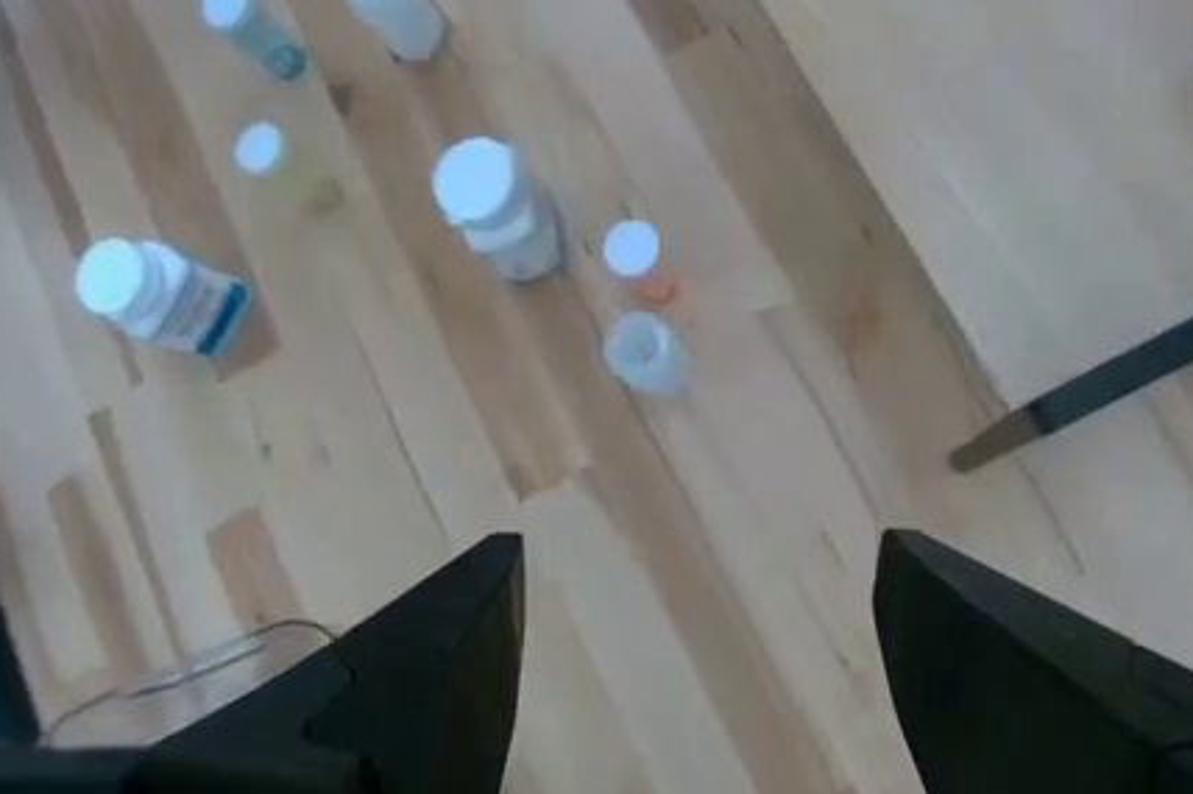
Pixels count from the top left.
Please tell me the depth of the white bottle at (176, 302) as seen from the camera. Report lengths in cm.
47.3
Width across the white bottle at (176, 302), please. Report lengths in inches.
1.9
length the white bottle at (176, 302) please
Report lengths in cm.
8.4
